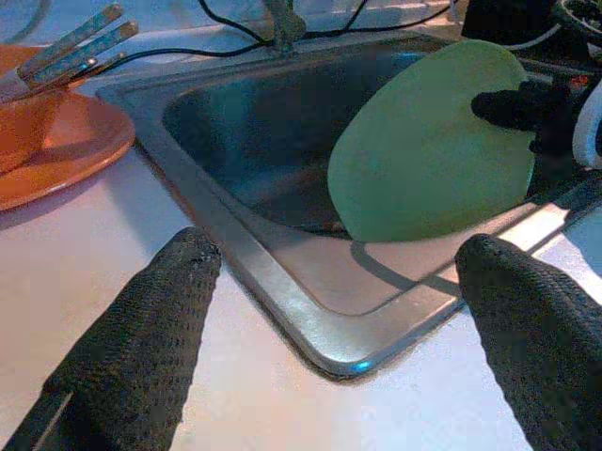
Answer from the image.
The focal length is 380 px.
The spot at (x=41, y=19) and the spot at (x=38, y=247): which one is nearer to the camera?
the spot at (x=38, y=247)
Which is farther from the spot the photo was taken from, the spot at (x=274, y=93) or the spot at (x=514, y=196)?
the spot at (x=274, y=93)
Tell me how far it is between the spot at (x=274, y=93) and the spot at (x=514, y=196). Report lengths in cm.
~32.0 cm
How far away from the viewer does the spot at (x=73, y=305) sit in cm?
~18.2 cm
